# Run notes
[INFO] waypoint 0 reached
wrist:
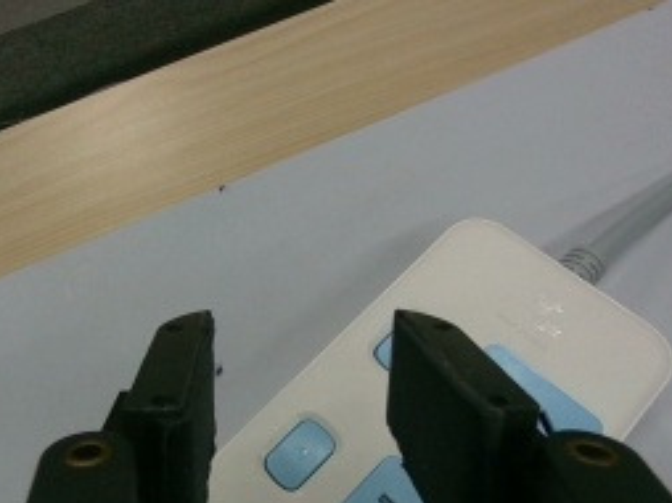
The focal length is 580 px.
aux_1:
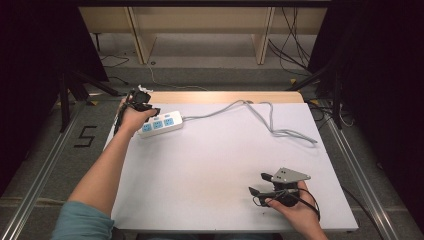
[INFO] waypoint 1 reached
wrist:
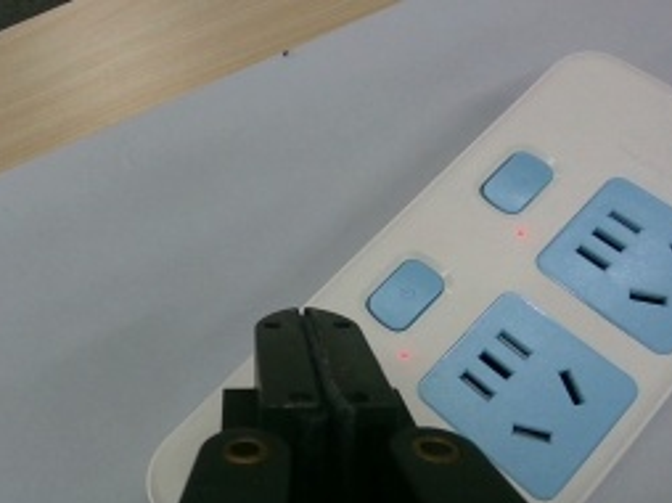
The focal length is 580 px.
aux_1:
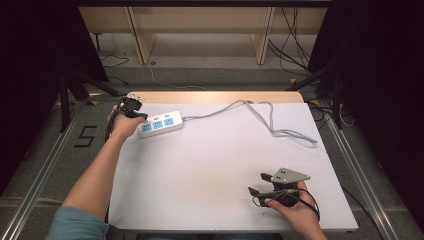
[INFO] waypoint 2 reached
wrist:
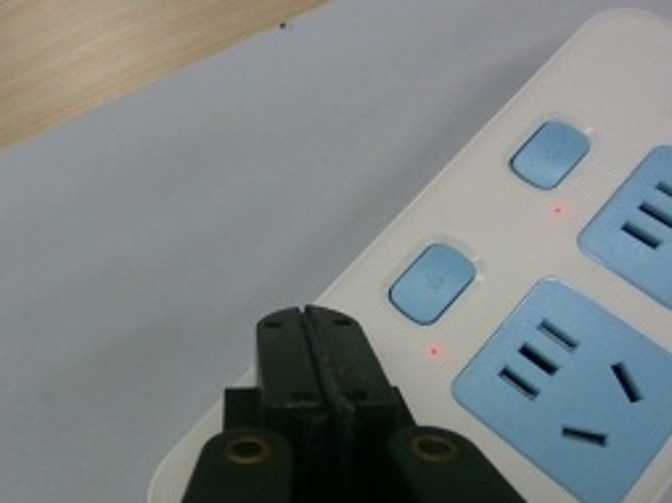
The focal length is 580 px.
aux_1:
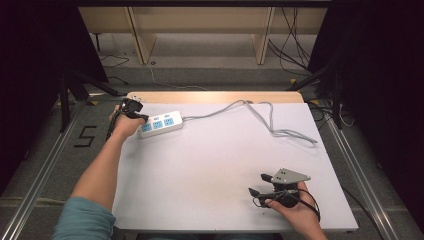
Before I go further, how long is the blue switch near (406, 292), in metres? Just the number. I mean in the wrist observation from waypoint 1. 0.018
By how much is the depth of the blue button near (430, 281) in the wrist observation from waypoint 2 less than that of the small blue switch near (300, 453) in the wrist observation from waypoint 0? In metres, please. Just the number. 0.028
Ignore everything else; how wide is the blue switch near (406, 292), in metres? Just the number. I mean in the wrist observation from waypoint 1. 0.012
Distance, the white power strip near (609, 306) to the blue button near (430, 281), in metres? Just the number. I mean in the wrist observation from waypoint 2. 0.035
